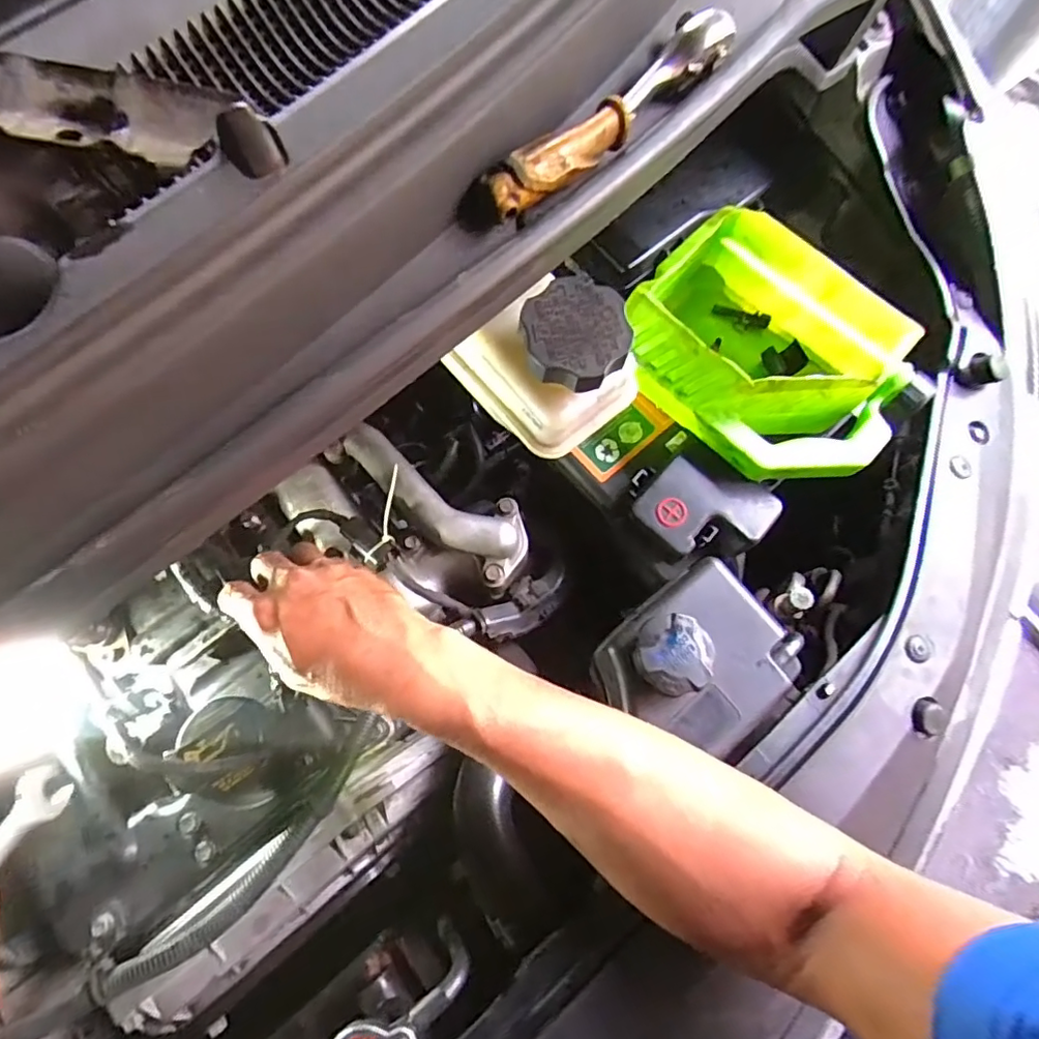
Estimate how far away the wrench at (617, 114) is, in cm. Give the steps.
Opposite edges: (494, 210), (734, 20)
Actual size parallel to the image plane ~ 15.5 cm
Size in pixels = sqrt((734 - 494)**2 + (210 - 20)**2) = 306 px
Focal length ~ 600 px
Distance = focal length * actual size / size in pixels = 600 * 15.5 / 306 = 30.4 cm
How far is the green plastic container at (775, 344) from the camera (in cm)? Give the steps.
Opposite edges: (657, 269), (888, 441)
Actual size parallel to the image plane ~ 23.0 cm
Size in pixels = sqrt((888 - 657)**2 + (441 - 269)**2) = 288 px
Distance = focal length * actual size / size in pixels = 600 * 23.0 / 288 = 47.9 cm
